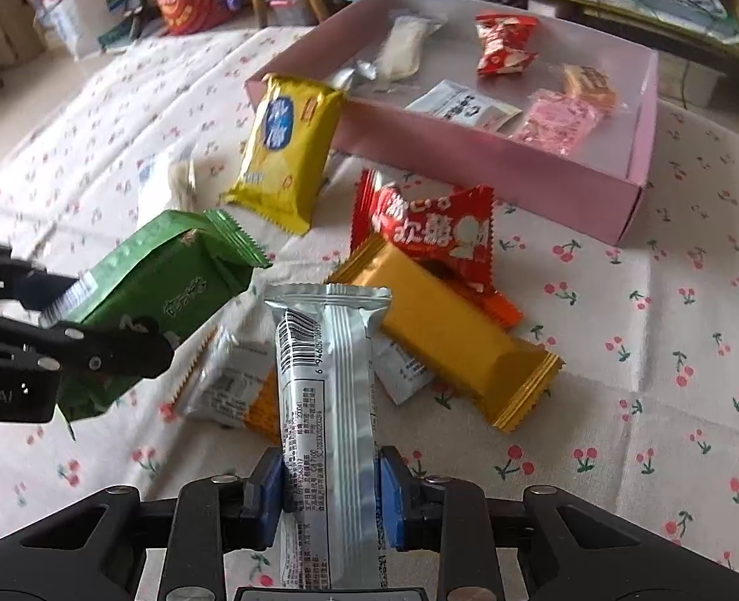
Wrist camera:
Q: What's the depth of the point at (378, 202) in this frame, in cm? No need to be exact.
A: 24 centimeters
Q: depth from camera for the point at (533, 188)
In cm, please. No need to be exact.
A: 25 centimeters
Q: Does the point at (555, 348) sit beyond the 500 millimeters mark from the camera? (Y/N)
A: N
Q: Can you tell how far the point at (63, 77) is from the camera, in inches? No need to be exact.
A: 56 inches
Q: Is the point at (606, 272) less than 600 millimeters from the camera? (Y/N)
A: Y
